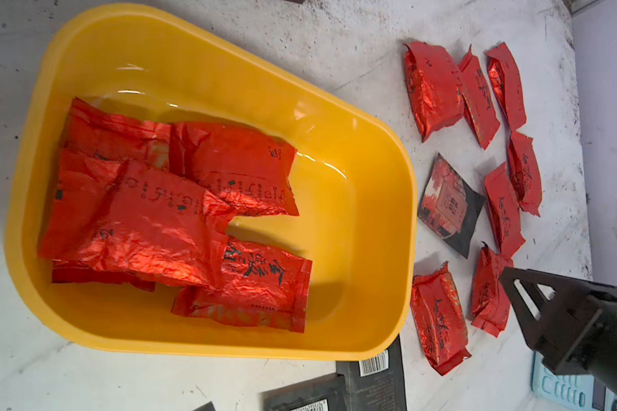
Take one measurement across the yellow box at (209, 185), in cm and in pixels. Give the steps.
Actual size ≈ 24.9 cm
Opposite edges: (16, 167), (415, 206)
Size in pixels = sqrt((415 - 16)^2 + (206 - 167)^2) = 401 px
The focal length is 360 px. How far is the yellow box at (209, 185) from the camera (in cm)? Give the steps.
Depth = focal length * actual size / size in pixels = 360 * 24.9 / 401 = 22.4 cm
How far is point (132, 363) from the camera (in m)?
0.23
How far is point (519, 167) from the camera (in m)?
0.47
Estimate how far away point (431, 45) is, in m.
0.39
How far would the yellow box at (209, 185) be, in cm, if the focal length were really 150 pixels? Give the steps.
Depth = focal length * actual size / size in pixels = 150 * 24.9 / 401 = 9.3 cm
